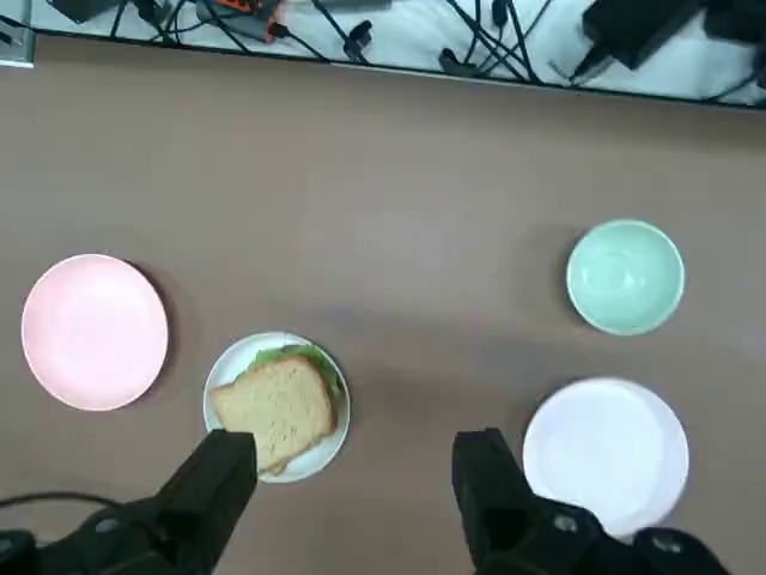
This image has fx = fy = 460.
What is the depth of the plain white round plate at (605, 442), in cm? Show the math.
Actual size ≈ 18.4 cm
Opposite edges: (538, 411), (681, 491)
Size in pixels = √((681 - 538)² + (491 - 411)²) = 164 px
Distance = focal length × actual size / size in pixels = 460 × 18.4 / 164 = 51.6 cm
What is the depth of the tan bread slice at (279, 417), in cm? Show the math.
Actual size ≈ 10.4 cm
Opposite edges: (256, 371), (299, 454)
Size in pixels = √((299 - 256)² + (454 - 371)²) = 93 px
Distance = focal length × actual size / size in pixels = 460 × 10.4 / 93 = 51.4 cm
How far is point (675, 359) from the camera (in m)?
0.534
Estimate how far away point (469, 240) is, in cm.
55.5
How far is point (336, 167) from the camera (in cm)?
56.8
